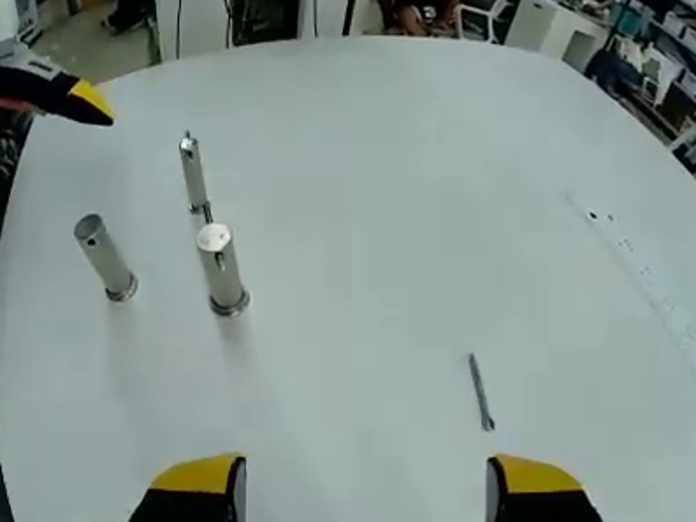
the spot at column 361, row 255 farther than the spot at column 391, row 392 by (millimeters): 60
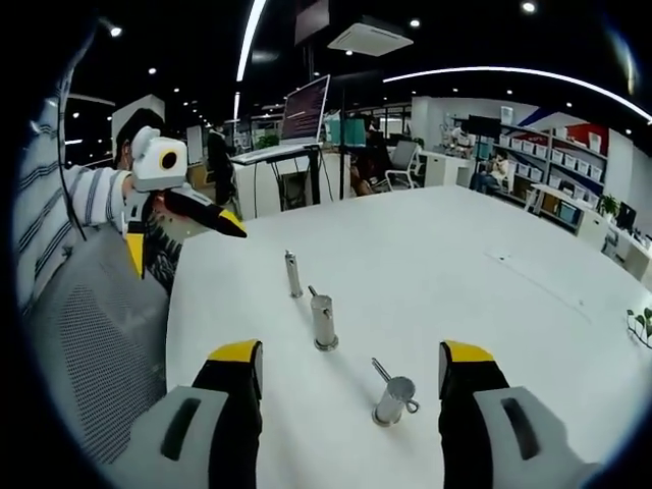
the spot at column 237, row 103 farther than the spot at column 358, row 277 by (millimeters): 3679
